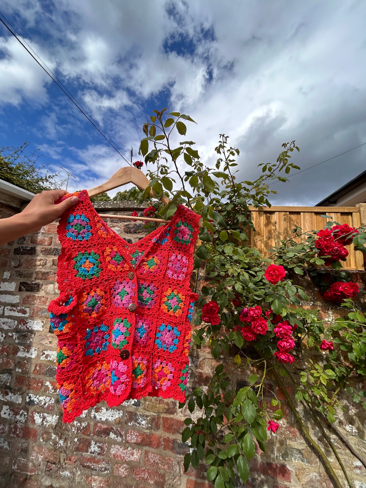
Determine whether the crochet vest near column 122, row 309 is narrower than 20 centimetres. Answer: No
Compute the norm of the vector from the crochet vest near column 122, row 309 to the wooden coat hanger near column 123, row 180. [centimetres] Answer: 32.6 centimetres
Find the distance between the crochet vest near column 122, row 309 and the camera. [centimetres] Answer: 62.5 centimetres
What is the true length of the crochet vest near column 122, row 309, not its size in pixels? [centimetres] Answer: 53.1 centimetres
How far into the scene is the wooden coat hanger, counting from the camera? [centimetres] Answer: 64.2 centimetres
